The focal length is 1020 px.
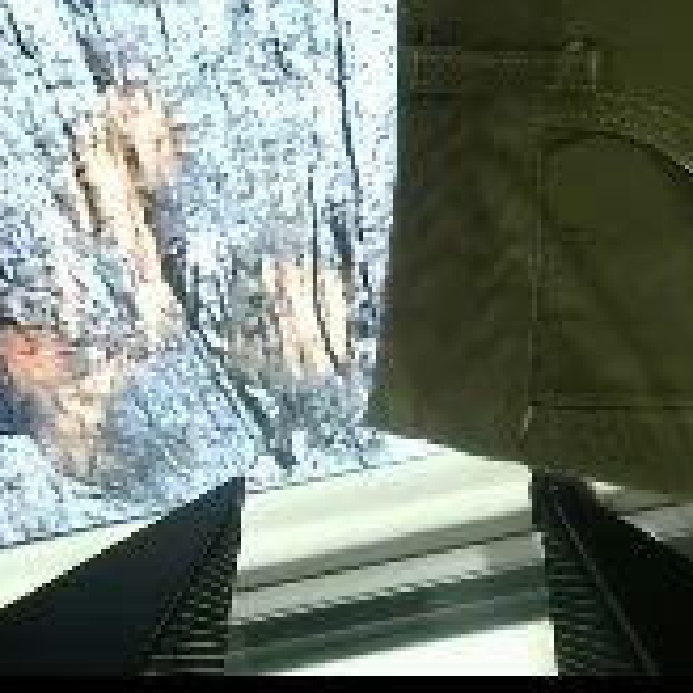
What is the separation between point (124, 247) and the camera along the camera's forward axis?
340 mm

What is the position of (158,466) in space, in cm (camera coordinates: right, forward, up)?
(-6.7, 36.5, -4.3)

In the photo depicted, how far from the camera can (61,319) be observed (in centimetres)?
35.1

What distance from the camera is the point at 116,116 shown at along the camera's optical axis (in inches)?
12.84

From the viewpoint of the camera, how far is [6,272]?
1.139ft

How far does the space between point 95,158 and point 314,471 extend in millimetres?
130

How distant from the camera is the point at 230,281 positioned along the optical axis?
341 mm

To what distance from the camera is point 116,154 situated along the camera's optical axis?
0.33 meters

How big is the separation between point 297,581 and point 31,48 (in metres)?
0.21

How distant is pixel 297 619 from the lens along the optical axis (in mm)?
380

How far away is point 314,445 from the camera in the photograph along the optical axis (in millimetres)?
356

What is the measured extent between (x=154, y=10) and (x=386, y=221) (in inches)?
3.84

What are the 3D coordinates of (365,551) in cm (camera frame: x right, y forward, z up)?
(0.7, 37.0, -7.5)

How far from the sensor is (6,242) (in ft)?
1.13

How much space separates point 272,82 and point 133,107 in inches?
1.81

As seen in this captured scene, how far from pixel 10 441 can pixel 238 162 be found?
0.440 feet

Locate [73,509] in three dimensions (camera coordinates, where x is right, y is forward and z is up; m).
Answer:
(-0.100, 0.374, -0.060)

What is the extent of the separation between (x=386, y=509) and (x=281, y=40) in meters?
0.17
